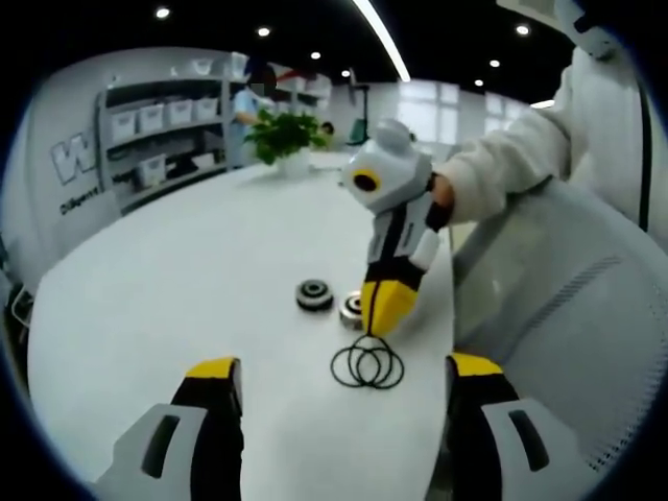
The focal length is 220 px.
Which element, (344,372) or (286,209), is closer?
(344,372)

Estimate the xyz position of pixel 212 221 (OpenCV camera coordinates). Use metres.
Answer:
(-0.310, -0.086, 0.476)

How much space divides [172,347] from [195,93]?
9.584ft

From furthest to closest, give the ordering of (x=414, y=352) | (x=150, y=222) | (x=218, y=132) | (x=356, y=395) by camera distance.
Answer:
(x=218, y=132)
(x=150, y=222)
(x=414, y=352)
(x=356, y=395)

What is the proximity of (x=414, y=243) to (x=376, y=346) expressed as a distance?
0.104 m

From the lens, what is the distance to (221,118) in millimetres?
1820

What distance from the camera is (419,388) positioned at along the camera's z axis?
0.515 feet

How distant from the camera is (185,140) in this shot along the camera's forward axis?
1.879 metres

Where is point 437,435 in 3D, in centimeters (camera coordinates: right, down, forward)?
(7.6, 13.8, 11.7)

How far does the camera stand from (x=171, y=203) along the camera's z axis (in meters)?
0.690

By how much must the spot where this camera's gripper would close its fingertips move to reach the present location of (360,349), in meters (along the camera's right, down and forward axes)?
(0.017, 0.028, 0.081)

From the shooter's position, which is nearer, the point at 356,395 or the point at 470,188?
the point at 356,395

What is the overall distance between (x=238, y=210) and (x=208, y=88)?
8.141 ft

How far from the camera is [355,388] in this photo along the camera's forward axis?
161 mm

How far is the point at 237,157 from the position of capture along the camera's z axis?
186.4cm

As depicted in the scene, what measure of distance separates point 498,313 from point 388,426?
17.3cm

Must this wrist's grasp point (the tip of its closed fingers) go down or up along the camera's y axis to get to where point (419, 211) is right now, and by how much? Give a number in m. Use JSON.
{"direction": "up", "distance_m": 0.098}

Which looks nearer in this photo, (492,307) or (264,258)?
(492,307)

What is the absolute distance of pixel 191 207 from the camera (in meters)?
0.606

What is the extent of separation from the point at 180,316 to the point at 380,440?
0.834 ft

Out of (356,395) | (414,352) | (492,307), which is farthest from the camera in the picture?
(492,307)

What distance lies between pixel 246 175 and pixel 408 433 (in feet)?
3.831

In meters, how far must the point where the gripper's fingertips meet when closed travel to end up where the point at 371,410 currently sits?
0.071

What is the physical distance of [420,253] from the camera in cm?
16.4

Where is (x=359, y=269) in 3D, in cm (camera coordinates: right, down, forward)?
(2.9, 1.8, 30.9)

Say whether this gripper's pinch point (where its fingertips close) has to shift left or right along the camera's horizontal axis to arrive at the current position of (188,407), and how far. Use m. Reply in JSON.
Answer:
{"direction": "left", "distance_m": 0.057}

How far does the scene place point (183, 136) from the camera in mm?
1828
